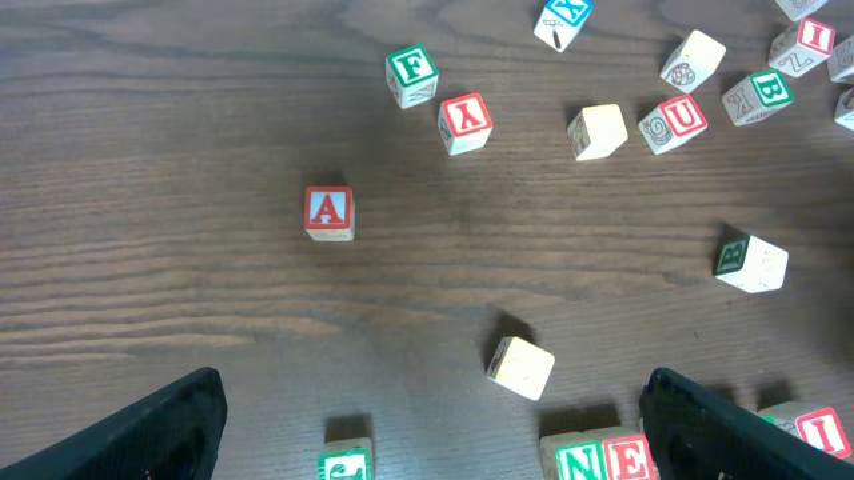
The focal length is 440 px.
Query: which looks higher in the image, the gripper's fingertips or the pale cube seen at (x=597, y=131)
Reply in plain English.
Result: In the image, the pale cube seen at (x=597, y=131) appears higher than the gripper's fingertips.
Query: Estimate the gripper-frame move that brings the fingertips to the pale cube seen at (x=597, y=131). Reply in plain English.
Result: 12.3 centimetres right, 0.5 centimetres up and 24.9 centimetres forward from the fingertips.
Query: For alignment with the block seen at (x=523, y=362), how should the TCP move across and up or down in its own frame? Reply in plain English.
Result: Aligning the claw with the block seen at (x=523, y=362) in the tool frame takes 6.0 centimetres right and 11.7 centimetres down.
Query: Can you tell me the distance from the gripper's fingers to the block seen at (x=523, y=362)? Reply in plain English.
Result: 19.2 centimetres in a straight line.
